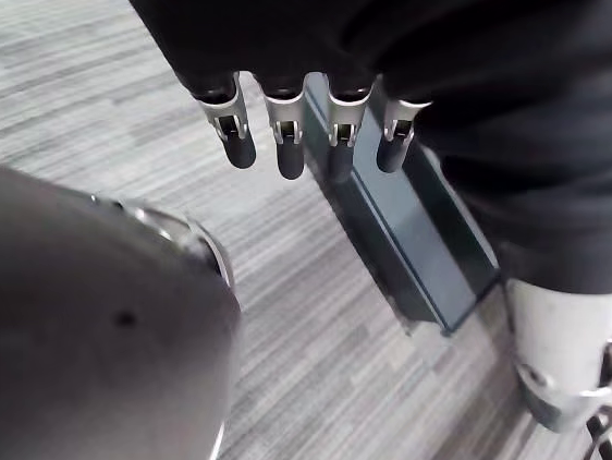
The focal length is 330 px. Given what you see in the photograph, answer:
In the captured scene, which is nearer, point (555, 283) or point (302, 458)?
point (555, 283)

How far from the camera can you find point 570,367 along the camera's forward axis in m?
0.16

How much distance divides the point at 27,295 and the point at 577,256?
21.3cm

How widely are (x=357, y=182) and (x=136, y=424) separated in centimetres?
62.8

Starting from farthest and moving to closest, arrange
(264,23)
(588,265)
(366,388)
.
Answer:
(366,388) > (588,265) > (264,23)

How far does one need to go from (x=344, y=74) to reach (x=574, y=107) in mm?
58

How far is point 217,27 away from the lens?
0.07m

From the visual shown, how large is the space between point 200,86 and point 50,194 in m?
0.12

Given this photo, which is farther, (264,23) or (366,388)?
(366,388)

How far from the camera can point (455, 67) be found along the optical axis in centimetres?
6.4

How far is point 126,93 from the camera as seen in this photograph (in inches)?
27.03

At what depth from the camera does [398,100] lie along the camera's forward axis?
0.09 meters

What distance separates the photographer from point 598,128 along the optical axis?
0.08 metres

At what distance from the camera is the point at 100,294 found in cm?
15.8

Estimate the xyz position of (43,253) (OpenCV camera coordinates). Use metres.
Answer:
(-0.113, 0.011, 0.149)

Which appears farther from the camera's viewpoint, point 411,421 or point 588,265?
point 411,421

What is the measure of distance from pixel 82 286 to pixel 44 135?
61.9cm

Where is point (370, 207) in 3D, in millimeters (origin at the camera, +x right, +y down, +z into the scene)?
(142, -48, 710)

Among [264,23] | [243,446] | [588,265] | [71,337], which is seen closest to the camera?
[264,23]

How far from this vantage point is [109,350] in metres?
0.15

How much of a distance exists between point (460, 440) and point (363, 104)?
35.46 inches

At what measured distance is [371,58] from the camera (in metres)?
0.07

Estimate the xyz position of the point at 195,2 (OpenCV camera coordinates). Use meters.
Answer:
(-0.021, -0.044, 0.069)
